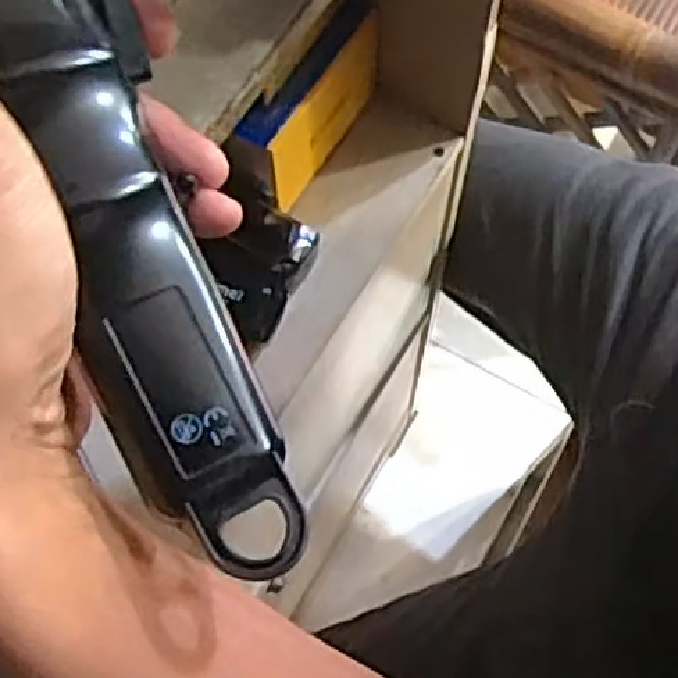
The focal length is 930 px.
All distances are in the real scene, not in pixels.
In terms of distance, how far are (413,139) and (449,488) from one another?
1.994ft

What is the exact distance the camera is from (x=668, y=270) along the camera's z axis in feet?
1.882

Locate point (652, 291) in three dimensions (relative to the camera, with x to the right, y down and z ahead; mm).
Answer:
(197, -30, 573)

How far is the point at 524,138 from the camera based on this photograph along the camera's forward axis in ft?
2.419

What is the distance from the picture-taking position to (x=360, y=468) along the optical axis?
1.116 m

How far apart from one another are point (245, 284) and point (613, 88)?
20.83 inches

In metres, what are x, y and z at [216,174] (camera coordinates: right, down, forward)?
(-0.030, -0.041, 0.238)

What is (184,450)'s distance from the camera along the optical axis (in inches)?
8.31

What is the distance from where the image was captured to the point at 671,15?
1.042 metres

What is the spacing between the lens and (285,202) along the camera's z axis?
583 mm

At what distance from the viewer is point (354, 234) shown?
0.566 m

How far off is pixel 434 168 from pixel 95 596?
0.420m

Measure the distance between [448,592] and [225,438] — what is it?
15.48 inches

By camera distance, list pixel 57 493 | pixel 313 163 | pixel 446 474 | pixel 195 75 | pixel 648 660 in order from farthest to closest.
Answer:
pixel 446 474
pixel 313 163
pixel 648 660
pixel 195 75
pixel 57 493

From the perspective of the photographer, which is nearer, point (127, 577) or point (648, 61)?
point (127, 577)

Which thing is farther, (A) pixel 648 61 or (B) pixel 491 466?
(B) pixel 491 466

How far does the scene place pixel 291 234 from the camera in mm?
533

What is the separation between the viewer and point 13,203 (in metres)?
0.186

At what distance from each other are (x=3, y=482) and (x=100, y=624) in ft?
0.127

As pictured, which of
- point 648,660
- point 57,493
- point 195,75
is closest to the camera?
point 57,493

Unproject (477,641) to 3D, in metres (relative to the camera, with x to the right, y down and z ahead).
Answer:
(0.085, 0.185, 0.556)

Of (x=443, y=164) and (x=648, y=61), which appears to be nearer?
(x=443, y=164)

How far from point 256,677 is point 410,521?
87.4cm
